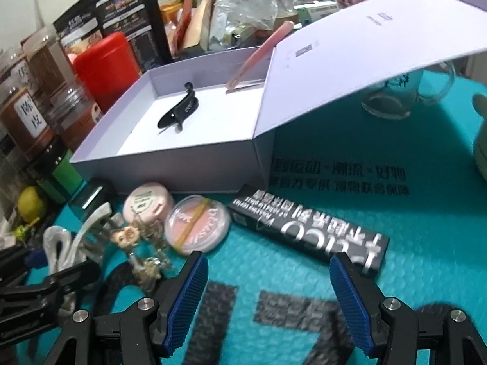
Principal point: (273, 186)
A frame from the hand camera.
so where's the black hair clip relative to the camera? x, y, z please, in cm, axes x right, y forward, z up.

[-11.1, 29.5, 11.3]

